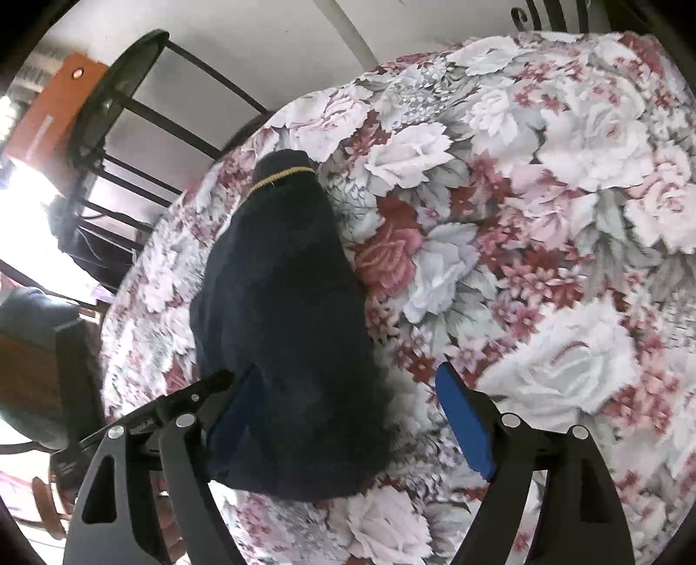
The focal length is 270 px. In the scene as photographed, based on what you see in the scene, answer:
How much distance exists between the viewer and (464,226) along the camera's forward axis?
0.151m

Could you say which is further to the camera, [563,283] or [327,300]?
[327,300]

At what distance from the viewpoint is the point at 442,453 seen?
0.133 m

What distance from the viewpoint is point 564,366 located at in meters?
0.104

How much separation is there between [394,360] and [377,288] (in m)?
0.050

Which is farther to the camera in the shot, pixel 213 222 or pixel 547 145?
pixel 213 222

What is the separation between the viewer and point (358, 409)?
144 millimetres

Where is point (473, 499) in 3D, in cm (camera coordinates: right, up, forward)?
(7.4, -12.2, 11.3)

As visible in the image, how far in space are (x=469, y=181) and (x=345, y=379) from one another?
14.2 centimetres

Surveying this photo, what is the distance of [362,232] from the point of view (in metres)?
0.193

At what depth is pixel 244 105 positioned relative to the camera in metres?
0.536

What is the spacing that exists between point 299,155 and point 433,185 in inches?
4.40

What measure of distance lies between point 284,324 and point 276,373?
29mm

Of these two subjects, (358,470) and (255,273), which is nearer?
(358,470)

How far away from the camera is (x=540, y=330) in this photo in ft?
0.384

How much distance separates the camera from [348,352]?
0.511 ft

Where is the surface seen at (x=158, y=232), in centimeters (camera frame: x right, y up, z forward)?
(-32.9, 10.8, 36.4)

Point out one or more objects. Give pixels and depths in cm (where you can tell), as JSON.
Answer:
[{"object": "orange board", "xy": [48, 113]}, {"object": "floral blanket", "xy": [543, 195], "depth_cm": 11.6}, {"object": "folded dark navy garment", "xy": [287, 313], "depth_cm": 15.8}]
